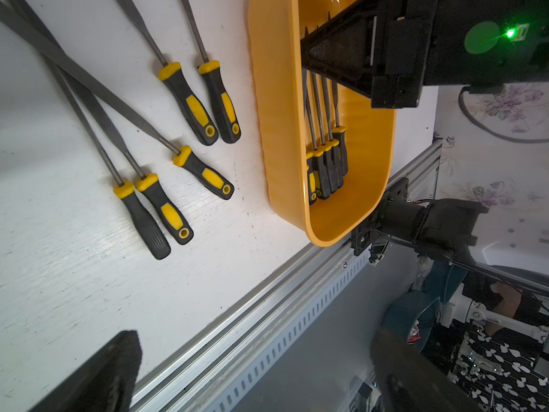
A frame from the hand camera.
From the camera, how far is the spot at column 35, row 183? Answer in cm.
The depth is 13.9 centimeters.
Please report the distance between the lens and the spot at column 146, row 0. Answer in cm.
Somewhere near 15.5 centimeters.
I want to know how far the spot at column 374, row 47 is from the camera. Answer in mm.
Maybe 171 millimeters.
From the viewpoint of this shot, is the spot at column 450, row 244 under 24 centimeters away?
No.
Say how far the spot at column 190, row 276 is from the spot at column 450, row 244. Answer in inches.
Roughly 14.8 inches in a straight line.
